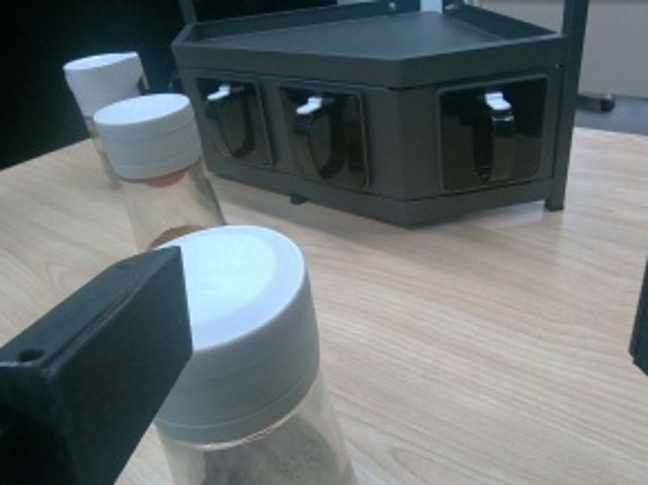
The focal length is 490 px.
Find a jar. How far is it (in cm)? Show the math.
Position in the image: (146, 126)
Opposite edges: (121, 179), (199, 153)
Size in the image = √((199 - 121)² + (179 - 153)²) = 82 px
Physical size ≈ 5.3 cm
Distance = focal length · physical size / size in the image = 490 · 5.3 / 82 = 31.7 cm
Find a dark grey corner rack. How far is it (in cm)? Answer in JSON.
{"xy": [387, 110], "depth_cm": 39.2}
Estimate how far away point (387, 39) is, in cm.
52.9
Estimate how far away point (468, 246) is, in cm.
42.0
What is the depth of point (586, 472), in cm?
24.2
